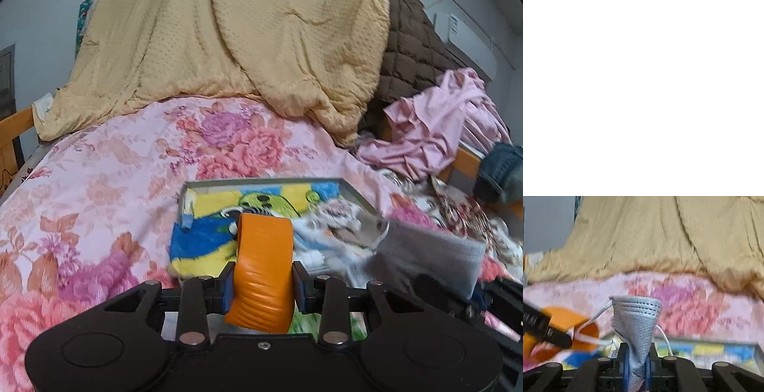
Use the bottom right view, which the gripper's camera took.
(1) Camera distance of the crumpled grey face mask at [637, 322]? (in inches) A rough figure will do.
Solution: 4 in.
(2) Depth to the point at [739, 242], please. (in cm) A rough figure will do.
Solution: 87 cm.
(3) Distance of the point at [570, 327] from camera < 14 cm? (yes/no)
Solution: No.
